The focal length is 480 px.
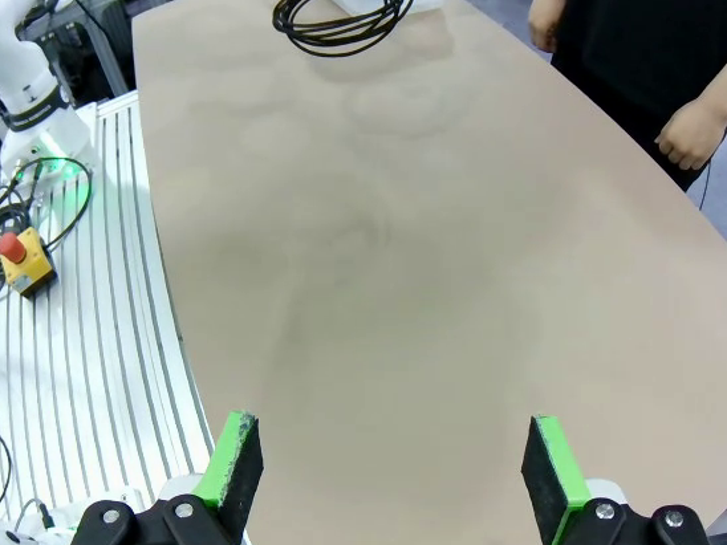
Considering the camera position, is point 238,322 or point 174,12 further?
point 174,12

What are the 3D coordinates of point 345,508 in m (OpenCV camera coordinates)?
(-0.015, 0.185, 0.347)

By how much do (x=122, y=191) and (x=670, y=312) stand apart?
0.829 metres

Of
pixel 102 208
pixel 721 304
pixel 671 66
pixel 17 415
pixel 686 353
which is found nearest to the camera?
pixel 686 353

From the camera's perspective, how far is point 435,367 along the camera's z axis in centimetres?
40.9

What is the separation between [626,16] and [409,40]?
0.374m

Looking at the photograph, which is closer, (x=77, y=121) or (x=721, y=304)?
(x=721, y=304)

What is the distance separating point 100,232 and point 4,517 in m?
0.474

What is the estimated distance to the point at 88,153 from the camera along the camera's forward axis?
818 millimetres

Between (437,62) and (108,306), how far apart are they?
1.966 ft

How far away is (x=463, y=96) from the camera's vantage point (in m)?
0.613

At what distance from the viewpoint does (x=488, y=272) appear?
1.508 ft

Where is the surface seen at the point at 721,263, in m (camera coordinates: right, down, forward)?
(0.417, -0.014, 0.452)

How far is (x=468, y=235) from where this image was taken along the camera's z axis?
0.484m

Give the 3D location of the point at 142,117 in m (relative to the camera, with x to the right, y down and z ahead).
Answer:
(-0.327, -0.230, 0.636)

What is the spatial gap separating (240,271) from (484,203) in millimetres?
268

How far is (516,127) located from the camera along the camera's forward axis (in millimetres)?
576

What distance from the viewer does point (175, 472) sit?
504 millimetres

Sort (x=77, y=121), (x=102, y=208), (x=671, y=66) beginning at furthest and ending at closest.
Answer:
1. (x=77, y=121)
2. (x=102, y=208)
3. (x=671, y=66)

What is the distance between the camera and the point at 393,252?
478 mm

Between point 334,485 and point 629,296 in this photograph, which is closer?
point 334,485

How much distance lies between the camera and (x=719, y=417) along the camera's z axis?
358 millimetres

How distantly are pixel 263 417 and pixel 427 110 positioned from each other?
1.398ft
